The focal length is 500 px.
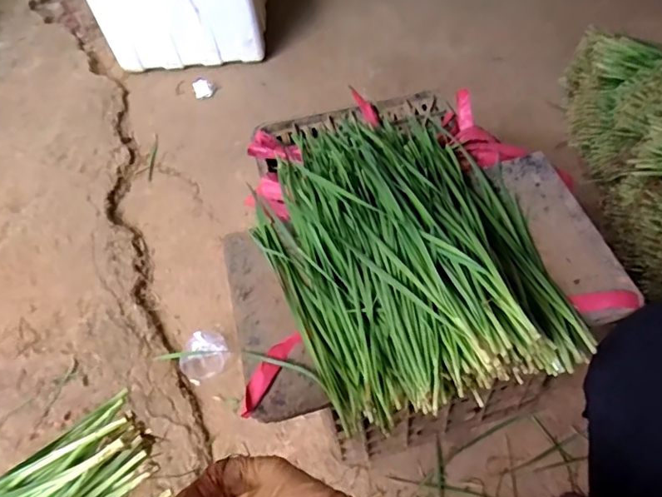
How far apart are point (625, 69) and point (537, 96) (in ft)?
1.04

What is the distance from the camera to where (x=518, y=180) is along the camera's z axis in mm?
666

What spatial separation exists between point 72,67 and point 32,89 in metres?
0.12

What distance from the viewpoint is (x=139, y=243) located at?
1.04m

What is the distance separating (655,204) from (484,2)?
96.6 cm

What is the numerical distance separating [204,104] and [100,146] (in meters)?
0.25

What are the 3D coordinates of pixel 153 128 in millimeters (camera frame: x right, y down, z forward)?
(-409, -280, 1239)

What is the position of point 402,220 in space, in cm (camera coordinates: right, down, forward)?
(8.0, -3.1, 54.6)

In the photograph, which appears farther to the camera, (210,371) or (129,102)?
(129,102)

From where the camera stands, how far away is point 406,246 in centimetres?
52.6

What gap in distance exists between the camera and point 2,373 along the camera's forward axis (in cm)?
84.0

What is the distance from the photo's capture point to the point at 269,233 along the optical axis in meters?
0.66

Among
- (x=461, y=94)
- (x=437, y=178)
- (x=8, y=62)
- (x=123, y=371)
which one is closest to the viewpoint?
(x=437, y=178)

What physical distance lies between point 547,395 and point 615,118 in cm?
47.6

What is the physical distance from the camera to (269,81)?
1.31 m

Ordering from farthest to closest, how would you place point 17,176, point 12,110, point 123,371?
point 12,110 > point 17,176 > point 123,371

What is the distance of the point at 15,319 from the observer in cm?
90.0

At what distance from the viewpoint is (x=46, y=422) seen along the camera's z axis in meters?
0.80

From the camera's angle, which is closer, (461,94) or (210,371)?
(461,94)

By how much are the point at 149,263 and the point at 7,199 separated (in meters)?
0.32

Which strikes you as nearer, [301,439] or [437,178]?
[437,178]

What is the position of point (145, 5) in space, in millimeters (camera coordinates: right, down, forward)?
(-429, -568, 1243)

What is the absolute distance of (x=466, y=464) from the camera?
73.4cm
